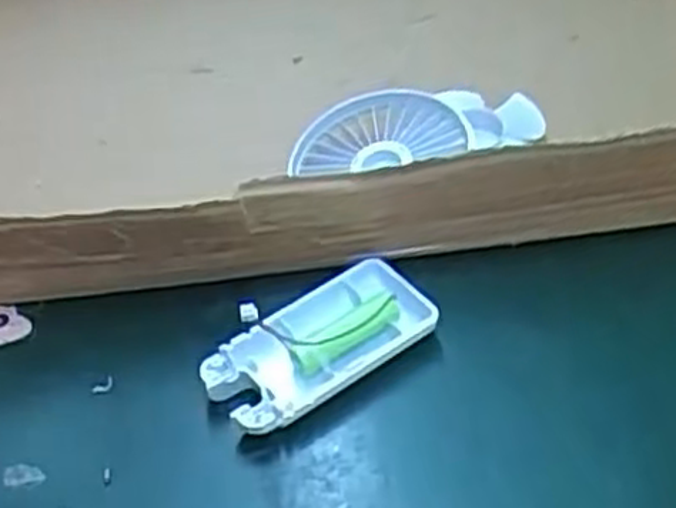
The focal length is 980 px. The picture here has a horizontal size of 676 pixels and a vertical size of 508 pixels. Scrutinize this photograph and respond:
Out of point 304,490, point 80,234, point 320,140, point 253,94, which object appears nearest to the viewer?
point 304,490

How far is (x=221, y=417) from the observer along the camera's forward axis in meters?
0.390

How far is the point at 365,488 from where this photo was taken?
1.189ft

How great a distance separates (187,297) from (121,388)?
0.179 feet

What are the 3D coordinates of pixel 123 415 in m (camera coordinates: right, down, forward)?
(-0.087, 0.066, 0.393)

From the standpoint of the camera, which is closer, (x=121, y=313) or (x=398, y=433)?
(x=398, y=433)

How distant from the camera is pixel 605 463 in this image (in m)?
0.368

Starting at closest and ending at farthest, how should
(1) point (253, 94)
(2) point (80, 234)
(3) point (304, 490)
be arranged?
(3) point (304, 490)
(2) point (80, 234)
(1) point (253, 94)

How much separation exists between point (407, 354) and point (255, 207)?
0.087m

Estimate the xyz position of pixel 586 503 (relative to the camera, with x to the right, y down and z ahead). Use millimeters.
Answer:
(91, 91, 358)

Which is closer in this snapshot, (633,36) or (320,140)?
(320,140)

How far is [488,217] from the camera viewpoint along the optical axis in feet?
1.402

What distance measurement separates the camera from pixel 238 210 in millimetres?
401

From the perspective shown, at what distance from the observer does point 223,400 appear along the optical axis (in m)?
0.390

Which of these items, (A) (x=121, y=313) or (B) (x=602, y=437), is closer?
(B) (x=602, y=437)

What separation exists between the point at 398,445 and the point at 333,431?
2.8cm

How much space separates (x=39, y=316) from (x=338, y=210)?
0.142 m

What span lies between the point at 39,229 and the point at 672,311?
0.264 m

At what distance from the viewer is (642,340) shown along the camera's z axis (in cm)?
40.3

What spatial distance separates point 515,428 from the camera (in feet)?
1.237

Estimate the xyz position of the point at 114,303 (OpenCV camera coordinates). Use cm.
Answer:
(-10.0, 2.2, 43.5)

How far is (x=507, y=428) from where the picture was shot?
37.7 cm

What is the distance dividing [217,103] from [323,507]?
278mm
